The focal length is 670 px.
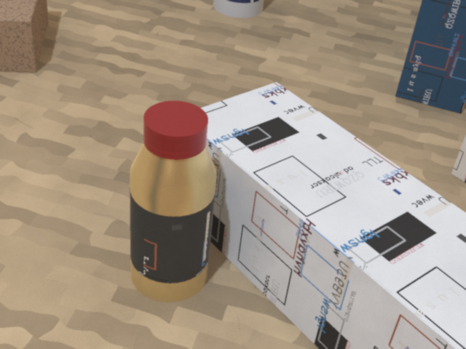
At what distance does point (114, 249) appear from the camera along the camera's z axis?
15.25 inches

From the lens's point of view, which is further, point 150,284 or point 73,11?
point 73,11

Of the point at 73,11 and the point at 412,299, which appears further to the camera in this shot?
the point at 73,11

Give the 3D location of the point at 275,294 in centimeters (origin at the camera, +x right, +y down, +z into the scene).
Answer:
(2.3, 6.4, 36.0)

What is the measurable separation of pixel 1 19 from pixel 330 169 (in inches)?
11.44

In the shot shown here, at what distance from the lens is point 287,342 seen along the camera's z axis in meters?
0.346

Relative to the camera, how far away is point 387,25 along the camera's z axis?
25.92 inches

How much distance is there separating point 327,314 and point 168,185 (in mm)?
100

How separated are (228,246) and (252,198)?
0.047 m

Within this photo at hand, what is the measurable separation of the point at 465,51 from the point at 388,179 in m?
0.211

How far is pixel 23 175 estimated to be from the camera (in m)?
0.431

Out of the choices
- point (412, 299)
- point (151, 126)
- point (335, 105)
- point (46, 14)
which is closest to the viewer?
point (412, 299)

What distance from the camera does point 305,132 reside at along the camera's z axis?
0.375 m

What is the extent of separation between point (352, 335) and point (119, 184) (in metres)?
0.186

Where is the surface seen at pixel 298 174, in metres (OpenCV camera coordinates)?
(0.033, 0.000, 0.345)

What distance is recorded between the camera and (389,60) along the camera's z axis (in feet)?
1.969

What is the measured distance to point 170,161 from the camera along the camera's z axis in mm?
310

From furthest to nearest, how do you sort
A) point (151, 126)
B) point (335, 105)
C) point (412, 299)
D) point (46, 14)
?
point (46, 14), point (335, 105), point (151, 126), point (412, 299)

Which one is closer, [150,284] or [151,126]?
[151,126]

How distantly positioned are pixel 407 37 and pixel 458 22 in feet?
0.469

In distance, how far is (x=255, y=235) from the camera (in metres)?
0.356

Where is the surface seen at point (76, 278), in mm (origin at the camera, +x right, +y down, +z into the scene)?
(-86, 57, 367)

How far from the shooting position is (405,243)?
31.1 cm
